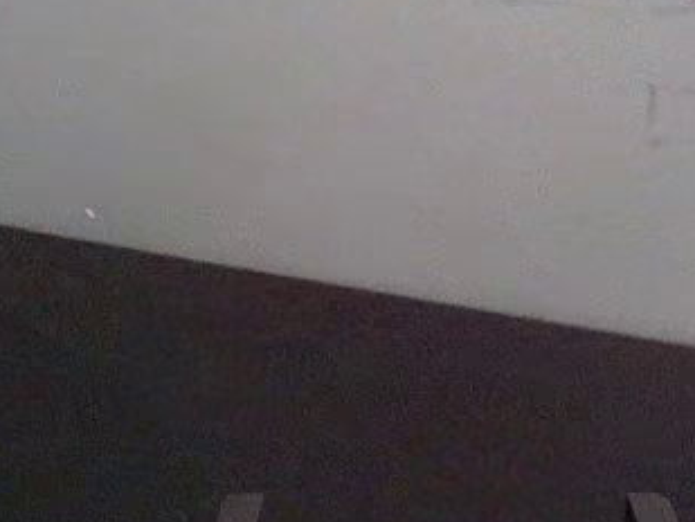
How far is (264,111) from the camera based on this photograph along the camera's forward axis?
39.7 centimetres

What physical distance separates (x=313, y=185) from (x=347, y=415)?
0.119m

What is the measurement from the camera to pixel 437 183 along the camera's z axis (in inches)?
15.48

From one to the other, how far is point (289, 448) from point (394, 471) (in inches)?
1.51

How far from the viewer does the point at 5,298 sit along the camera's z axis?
1.271ft

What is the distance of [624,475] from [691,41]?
0.170 meters

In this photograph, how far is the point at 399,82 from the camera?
0.376 meters

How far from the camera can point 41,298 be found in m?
0.389

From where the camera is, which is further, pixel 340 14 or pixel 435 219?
pixel 435 219

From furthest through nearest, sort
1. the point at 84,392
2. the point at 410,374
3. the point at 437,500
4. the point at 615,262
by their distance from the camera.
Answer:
the point at 615,262, the point at 410,374, the point at 84,392, the point at 437,500

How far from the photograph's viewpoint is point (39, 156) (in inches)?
17.12

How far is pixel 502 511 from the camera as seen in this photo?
299 millimetres

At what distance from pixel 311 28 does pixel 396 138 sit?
60mm

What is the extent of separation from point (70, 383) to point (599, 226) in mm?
228

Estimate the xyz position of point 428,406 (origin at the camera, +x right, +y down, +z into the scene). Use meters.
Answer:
(0.032, 0.056, 0.342)

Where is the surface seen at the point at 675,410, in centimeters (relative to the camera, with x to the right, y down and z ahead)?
(13.2, 6.0, 34.9)

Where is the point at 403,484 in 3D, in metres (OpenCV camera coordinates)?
(0.020, 0.077, 0.306)

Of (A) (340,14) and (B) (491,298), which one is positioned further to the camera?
(B) (491,298)

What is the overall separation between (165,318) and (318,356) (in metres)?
0.069

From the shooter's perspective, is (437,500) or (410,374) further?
(410,374)

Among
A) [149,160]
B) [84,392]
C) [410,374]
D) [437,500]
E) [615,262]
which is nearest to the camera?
[437,500]

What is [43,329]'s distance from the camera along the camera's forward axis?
14.55 inches

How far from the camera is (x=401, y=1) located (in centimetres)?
36.0
